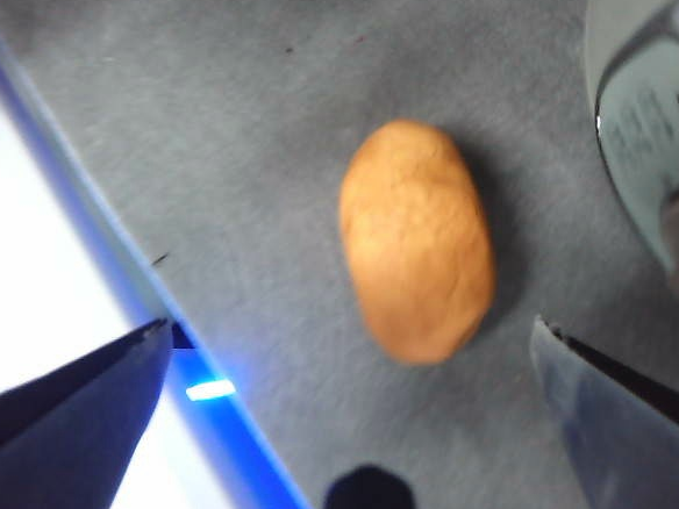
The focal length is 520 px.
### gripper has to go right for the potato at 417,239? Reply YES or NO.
YES.

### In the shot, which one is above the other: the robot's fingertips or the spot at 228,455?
The robot's fingertips.

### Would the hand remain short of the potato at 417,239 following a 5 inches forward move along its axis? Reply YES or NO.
NO.

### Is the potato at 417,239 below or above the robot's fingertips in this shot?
Above.

